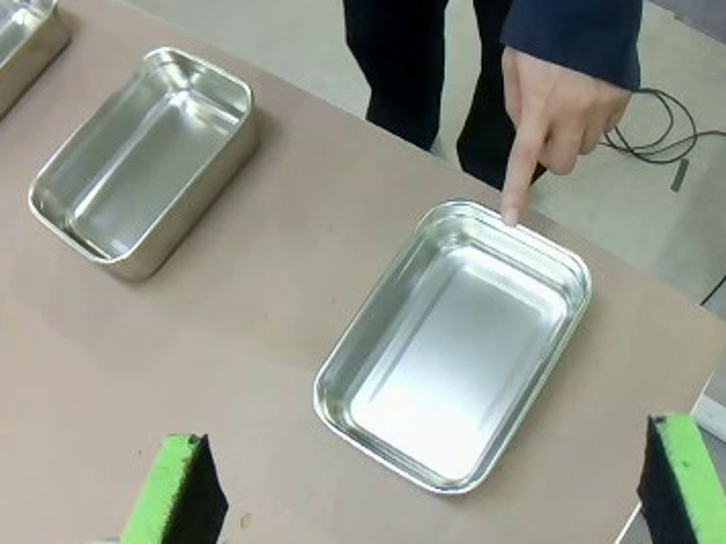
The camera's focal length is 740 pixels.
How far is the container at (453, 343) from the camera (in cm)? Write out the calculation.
True size ≈ 18.9 cm
Opposite edges: (381, 461), (525, 229)
Apparent size = sqrt((525 - 381)^2 + (461 - 229)^2) = 273 px
Distance from the camera = focal length * true size / apparent size = 740 * 18.9 / 273 = 51.2 cm
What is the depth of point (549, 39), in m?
0.472
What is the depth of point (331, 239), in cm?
56.7
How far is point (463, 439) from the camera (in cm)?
50.3
